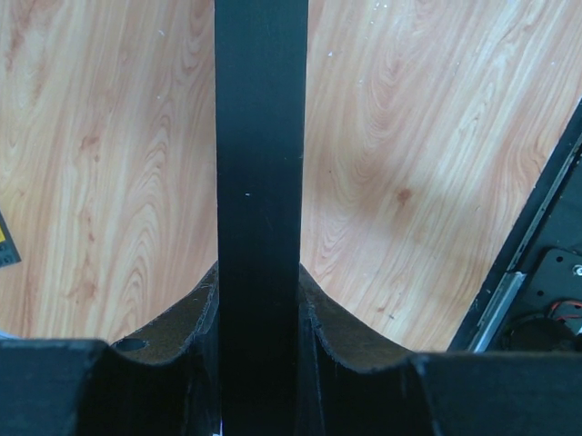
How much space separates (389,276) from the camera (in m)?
0.443

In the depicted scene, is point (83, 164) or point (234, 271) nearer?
point (234, 271)

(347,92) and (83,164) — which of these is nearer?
(347,92)

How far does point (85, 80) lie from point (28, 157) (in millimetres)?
118

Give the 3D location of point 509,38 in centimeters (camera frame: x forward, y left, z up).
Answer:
(37.9, -20.3, 16.7)

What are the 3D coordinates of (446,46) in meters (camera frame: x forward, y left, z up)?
(0.385, -0.148, 0.163)

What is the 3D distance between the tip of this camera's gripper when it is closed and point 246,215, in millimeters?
61

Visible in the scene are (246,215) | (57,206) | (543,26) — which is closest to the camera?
(246,215)

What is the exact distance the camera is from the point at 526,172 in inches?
16.02

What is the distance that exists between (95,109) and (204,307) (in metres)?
0.405

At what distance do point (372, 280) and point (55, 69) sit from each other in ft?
1.379

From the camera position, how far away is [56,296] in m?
0.479

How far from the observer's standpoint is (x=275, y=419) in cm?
10.4

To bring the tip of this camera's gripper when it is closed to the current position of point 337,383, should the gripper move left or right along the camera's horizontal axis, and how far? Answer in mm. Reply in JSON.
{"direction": "right", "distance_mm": 19}

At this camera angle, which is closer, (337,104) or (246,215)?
(246,215)

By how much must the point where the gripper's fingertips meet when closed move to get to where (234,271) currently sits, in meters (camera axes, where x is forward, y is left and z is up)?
(-0.055, 0.001, 0.006)

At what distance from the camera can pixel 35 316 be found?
19.20 inches

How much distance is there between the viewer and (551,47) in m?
0.379

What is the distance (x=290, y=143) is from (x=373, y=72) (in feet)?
1.115

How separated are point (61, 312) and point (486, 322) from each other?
51.3 cm

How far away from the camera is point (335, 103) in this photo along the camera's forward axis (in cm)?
40.3

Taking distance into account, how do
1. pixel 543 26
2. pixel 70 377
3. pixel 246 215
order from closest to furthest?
pixel 70 377 < pixel 246 215 < pixel 543 26

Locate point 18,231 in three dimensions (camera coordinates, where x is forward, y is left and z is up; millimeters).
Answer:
(461, 338, -16)

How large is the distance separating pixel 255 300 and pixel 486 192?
0.382 meters

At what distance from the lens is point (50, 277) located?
47.3 centimetres

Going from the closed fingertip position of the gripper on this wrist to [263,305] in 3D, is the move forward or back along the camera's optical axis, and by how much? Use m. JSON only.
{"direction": "back", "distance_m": 0.051}

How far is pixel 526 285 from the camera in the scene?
43.1cm
